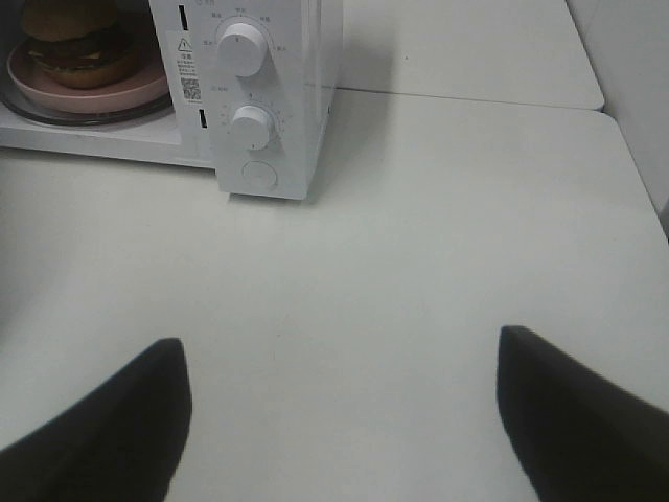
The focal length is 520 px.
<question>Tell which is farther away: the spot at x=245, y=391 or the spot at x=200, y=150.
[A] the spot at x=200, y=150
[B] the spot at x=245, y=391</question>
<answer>[A]</answer>
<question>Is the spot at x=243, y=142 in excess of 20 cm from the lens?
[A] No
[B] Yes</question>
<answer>[B]</answer>
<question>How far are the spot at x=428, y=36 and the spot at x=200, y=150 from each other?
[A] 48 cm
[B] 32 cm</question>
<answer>[A]</answer>
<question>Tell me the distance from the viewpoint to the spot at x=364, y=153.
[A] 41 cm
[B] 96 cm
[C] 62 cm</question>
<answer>[C]</answer>
